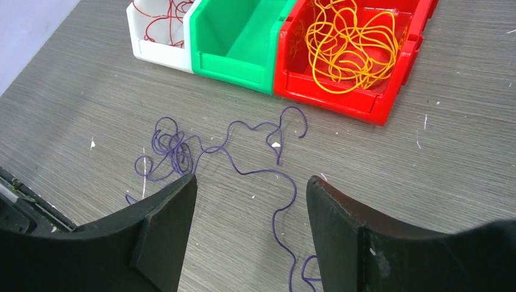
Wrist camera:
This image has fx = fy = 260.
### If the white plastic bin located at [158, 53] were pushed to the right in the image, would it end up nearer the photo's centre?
yes

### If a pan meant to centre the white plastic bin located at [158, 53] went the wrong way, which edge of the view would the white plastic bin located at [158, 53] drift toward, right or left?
left

